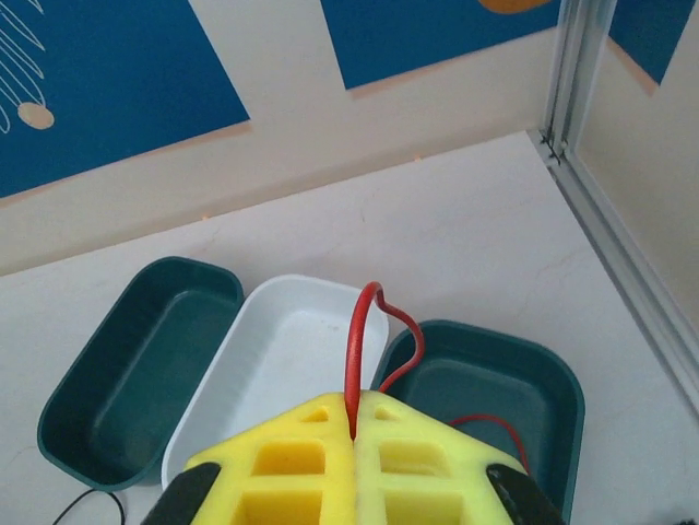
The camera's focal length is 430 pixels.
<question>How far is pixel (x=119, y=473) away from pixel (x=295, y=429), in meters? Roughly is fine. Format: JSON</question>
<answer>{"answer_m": 0.47}</answer>
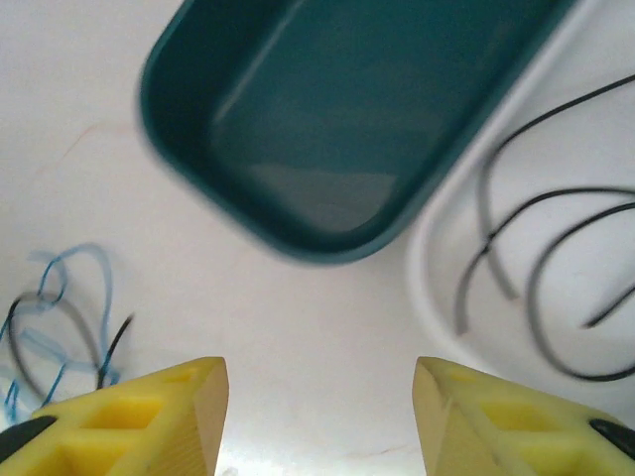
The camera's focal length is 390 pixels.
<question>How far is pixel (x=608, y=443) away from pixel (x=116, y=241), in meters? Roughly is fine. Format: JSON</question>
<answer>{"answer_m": 0.29}</answer>
